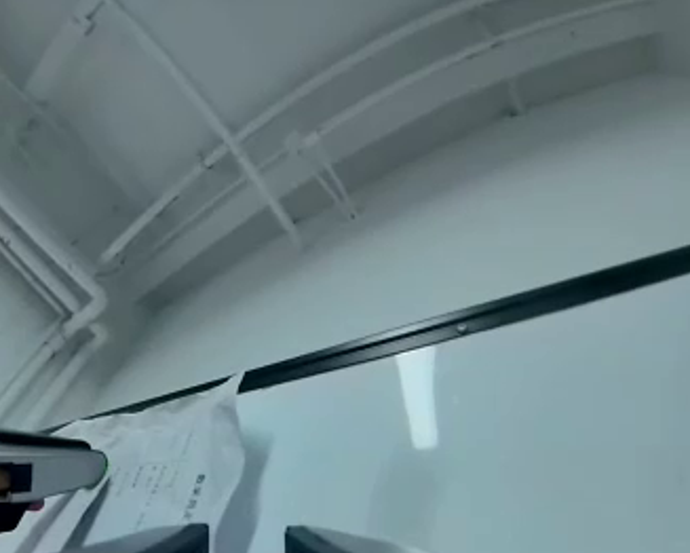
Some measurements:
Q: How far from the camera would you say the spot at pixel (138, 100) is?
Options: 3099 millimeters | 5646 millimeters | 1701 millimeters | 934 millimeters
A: 1701 millimeters
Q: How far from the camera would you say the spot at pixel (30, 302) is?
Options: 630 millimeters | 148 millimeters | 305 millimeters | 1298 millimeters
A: 1298 millimeters
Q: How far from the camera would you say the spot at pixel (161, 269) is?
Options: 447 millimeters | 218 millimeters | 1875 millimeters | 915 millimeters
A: 1875 millimeters
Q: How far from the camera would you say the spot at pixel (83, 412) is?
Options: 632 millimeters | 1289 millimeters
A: 1289 millimeters
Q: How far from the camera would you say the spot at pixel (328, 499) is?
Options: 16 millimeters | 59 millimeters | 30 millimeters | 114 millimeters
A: 114 millimeters
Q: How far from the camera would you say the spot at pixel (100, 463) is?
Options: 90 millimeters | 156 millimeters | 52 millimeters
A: 156 millimeters
